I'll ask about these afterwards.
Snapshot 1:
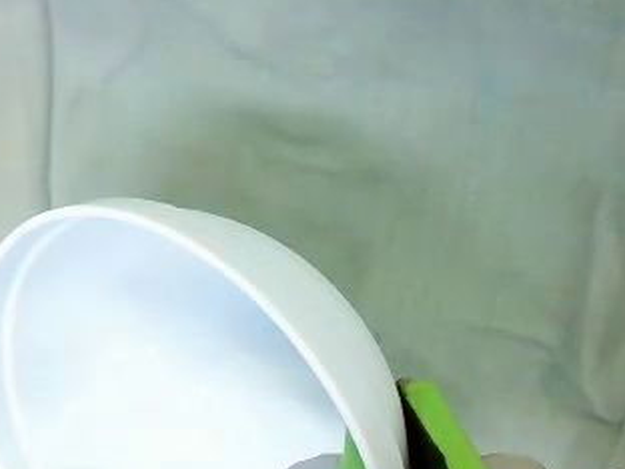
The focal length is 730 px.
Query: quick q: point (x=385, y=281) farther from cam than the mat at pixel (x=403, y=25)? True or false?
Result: true
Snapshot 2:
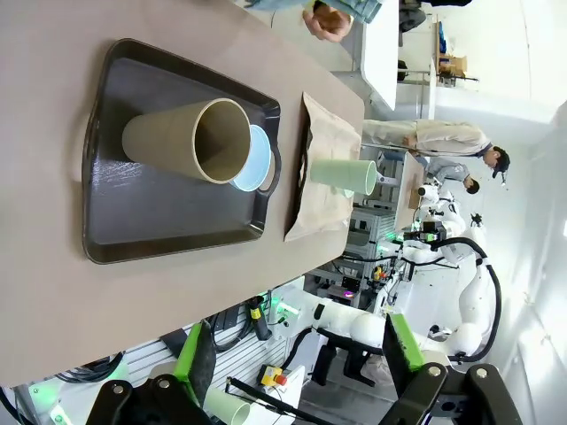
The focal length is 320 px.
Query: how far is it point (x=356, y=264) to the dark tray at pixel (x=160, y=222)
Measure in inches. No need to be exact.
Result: Just about 98 inches.
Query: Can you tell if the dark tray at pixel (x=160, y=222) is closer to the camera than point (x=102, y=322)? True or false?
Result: false
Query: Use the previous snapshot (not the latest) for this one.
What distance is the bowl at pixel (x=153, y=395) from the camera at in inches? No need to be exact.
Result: Somewhere near 7 inches.
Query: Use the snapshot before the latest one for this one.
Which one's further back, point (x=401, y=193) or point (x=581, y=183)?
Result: Point (x=401, y=193) is farther.
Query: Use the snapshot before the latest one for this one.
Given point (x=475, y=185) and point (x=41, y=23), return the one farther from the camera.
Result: Farther: point (x=41, y=23)
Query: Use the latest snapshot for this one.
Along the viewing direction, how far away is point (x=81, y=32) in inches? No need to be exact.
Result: I'd say 11 inches.
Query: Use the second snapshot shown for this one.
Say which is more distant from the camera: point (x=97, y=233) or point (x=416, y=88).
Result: That's point (x=416, y=88).
